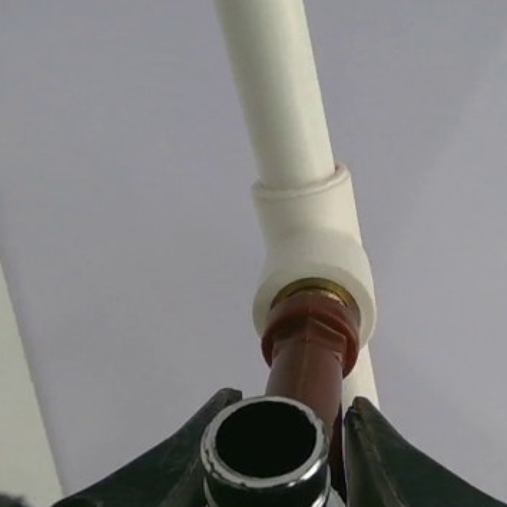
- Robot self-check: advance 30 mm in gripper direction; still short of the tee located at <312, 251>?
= Yep.
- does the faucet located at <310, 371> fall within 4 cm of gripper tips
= Yep.
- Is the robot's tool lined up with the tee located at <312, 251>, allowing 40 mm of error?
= Yep.
